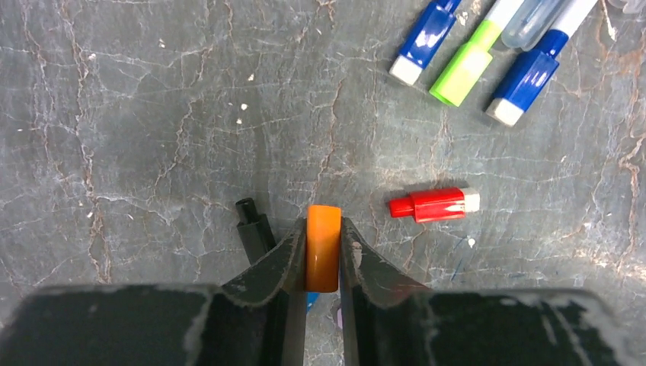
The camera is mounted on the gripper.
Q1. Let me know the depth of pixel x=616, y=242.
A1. Roughly 0.167 meters.

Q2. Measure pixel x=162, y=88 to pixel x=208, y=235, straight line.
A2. It's about 0.076 meters.

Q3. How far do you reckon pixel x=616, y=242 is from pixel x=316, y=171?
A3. Just about 0.158 meters.

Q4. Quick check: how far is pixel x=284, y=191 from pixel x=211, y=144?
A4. 0.042 meters or so.

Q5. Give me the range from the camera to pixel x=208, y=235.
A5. I'd estimate 0.173 meters.

